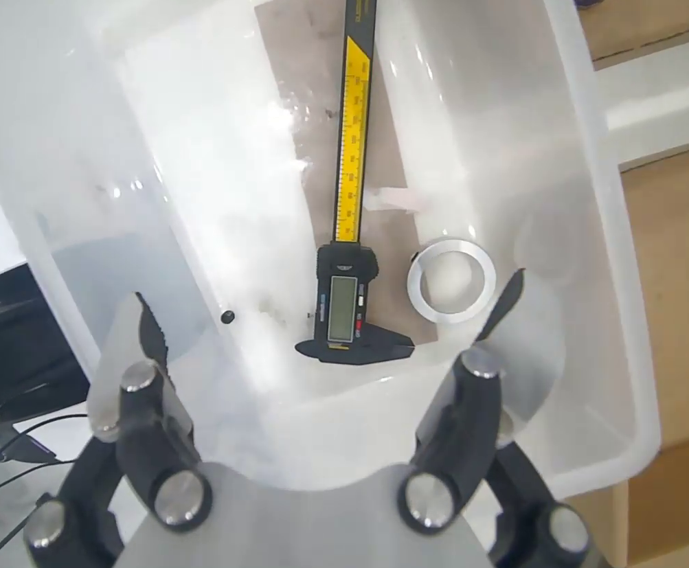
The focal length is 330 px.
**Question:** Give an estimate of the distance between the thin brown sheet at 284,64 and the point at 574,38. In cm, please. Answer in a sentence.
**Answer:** The distance is about 14.0cm.

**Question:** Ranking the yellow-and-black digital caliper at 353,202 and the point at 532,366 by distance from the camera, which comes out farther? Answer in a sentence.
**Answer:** The yellow-and-black digital caliper at 353,202 is the farther one.

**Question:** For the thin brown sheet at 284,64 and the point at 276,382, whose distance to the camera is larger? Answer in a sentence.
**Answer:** I think the point at 276,382.

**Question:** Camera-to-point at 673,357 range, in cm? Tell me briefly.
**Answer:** Around 21.9cm.

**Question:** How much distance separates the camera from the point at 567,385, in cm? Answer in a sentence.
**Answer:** The camera is 16.7cm from the point at 567,385.

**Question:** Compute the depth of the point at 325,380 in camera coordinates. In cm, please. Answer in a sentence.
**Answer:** I'd estimate 22.4cm.

